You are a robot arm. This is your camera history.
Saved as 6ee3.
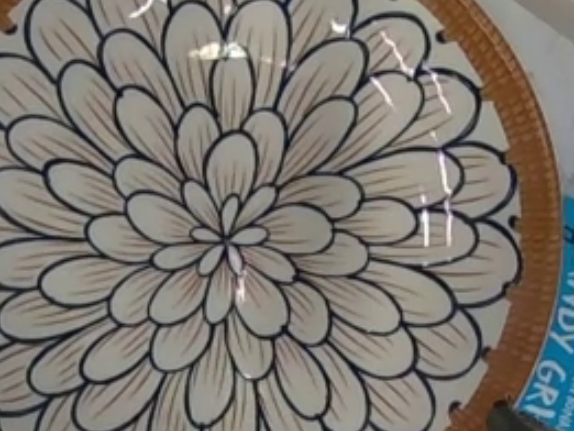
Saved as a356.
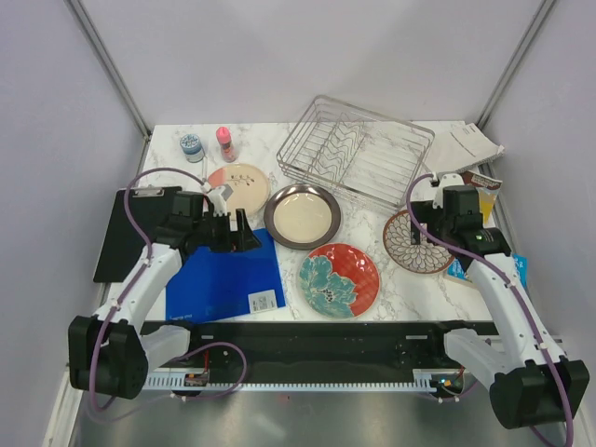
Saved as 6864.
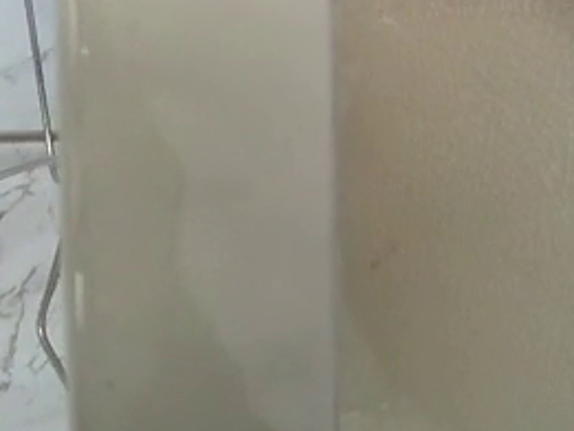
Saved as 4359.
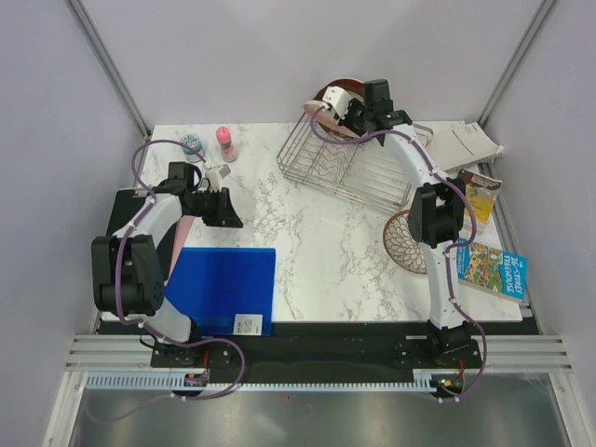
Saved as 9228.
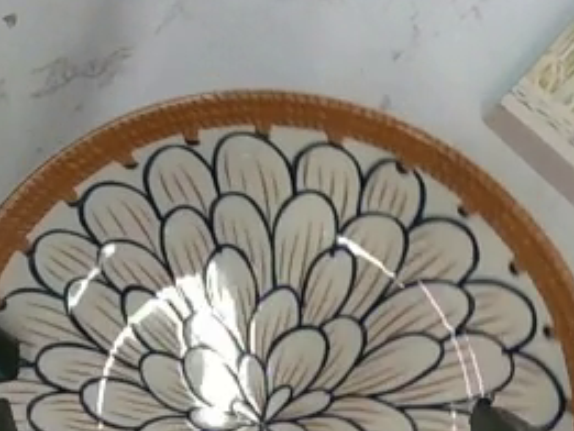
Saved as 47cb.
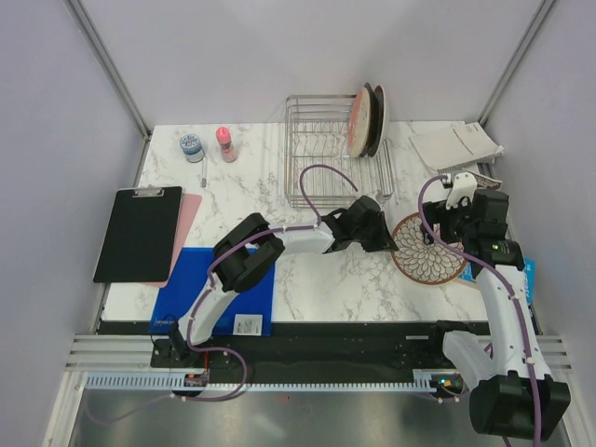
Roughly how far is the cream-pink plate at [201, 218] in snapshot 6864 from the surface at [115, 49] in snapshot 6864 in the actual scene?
0.014 m
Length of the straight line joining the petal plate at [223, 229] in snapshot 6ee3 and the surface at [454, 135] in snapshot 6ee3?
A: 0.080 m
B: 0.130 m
A
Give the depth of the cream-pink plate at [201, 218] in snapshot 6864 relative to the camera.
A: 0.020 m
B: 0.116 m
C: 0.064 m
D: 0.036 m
C
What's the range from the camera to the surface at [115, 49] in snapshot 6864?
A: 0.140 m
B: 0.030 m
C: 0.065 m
C
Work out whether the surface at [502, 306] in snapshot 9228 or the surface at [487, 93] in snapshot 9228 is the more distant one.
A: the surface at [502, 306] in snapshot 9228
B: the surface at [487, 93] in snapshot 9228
B
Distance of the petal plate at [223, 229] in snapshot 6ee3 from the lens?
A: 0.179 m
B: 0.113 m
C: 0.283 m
C
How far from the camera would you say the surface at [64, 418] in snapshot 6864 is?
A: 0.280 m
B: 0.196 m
A
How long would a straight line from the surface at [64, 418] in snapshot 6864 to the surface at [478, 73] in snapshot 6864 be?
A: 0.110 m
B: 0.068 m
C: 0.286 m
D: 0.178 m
D
